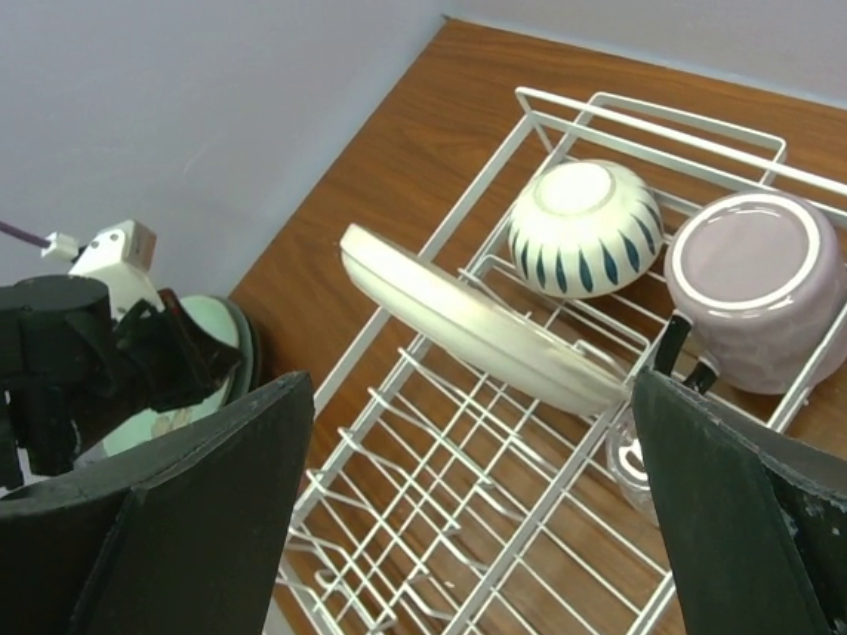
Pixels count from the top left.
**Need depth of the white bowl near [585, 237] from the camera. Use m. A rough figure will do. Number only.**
0.39

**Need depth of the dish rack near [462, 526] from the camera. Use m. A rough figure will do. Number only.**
0.45

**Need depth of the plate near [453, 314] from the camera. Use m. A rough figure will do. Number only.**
0.26

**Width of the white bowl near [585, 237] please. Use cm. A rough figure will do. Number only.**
10

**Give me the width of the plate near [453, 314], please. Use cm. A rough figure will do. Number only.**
3

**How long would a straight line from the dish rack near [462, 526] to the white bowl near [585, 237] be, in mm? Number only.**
236

